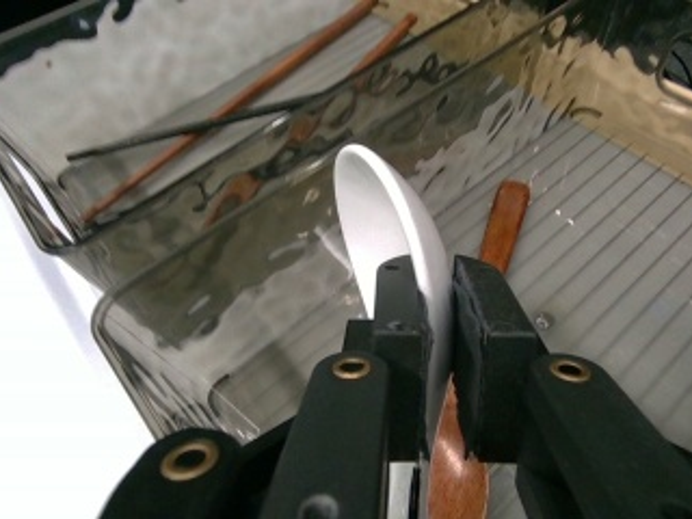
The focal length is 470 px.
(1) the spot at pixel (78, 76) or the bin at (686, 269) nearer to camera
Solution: The bin at (686, 269).
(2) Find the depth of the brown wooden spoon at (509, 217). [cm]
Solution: 21.9 cm.
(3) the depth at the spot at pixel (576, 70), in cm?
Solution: 23.3 cm.
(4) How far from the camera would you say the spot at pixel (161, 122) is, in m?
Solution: 0.310 m.
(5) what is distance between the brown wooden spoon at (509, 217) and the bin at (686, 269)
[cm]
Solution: 8.1 cm.
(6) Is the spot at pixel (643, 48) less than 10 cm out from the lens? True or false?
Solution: False.
